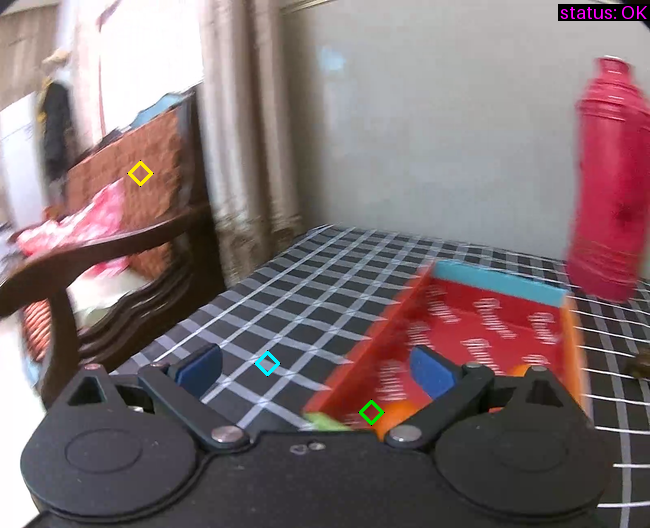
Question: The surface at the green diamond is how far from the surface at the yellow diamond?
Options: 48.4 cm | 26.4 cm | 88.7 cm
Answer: 88.7 cm

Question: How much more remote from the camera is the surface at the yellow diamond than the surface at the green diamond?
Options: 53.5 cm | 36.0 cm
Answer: 53.5 cm

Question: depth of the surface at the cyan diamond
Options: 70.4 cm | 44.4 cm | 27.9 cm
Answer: 27.9 cm

